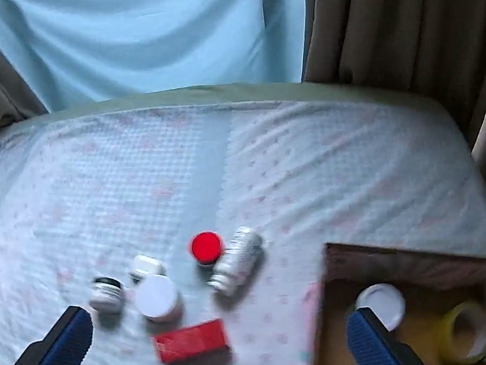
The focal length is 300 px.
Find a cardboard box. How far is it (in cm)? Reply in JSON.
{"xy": [414, 265], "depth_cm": 35.2}
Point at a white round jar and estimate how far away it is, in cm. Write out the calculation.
Position in the image: (158, 297)
Edges: (147, 277), (167, 322)
Size in the image = √((167 - 147)² + (322 - 277)²) = 49 px
Physical size ≈ 7.7 cm
Distance = focal length · physical size / size in the image = 300 · 7.7 / 49 = 47.1 cm
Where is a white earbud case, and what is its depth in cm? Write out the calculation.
Position in the image: (148, 266)
Edges: (129, 272), (161, 261)
Size in the image = √((161 - 129)² + (272 - 261)²) = 34 px
Physical size ≈ 5.8 cm
Distance = focal length · physical size / size in the image = 300 · 5.8 / 34 = 51.2 cm
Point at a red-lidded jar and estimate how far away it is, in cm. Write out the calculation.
Position in the image: (205, 248)
Edges: (197, 234), (216, 261)
Size in the image = √((216 - 197)² + (261 - 234)²) = 33 px
Physical size ≈ 5.5 cm
Distance = focal length · physical size / size in the image = 300 · 5.5 / 33 = 50.0 cm
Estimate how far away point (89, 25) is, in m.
0.811
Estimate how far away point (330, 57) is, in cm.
67.4
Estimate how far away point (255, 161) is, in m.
0.593
